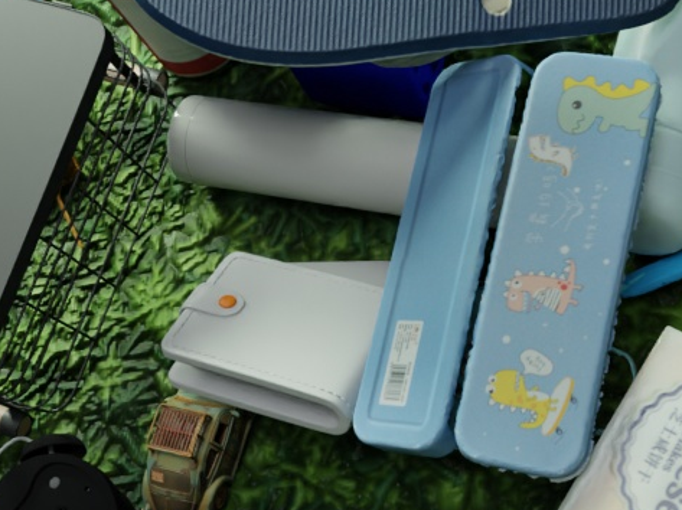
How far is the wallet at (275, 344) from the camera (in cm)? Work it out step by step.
Opposite edges: (184, 302), (370, 350)
True size across the view ≈ 10.5 cm
Size in pixels = √((370 − 184)² + (350 − 302)²) = 192 px
Focal length ≈ 1320 px
Depth = focal length × true size / size in pixels = 1320 × 10.5 / 192 = 72.2 cm
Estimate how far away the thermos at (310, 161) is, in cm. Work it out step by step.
Opposite edges: (167, 135), (412, 170)
True size across the view ≈ 14.0 cm
Size in pixels = √((412 − 167)² + (170 − 135)²) = 247 px
Depth = focal length × true size / size in pixels = 1320 × 14.0 / 247 = 74.8 cm
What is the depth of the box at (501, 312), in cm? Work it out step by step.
Opposite edges: (558, 54), (477, 464)
True size across the view ≈ 20.3 cm
Size in pixels = √((558 − 477)² + (464 − 54)²) = 418 px
Depth = focal length × true size / size in pixels = 1320 × 20.3 / 418 = 64.1 cm
